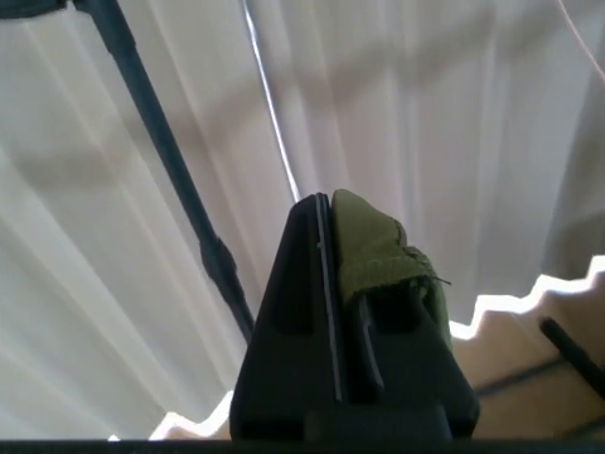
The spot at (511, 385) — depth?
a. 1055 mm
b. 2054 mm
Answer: a
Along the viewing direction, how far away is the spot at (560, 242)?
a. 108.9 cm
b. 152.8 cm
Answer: a
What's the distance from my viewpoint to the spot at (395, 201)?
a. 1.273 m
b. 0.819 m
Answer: b
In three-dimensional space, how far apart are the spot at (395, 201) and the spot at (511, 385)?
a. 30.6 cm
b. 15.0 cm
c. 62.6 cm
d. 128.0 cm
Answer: c
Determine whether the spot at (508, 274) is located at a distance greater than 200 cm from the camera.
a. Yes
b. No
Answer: b
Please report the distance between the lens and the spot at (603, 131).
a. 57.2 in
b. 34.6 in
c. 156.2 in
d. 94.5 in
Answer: b
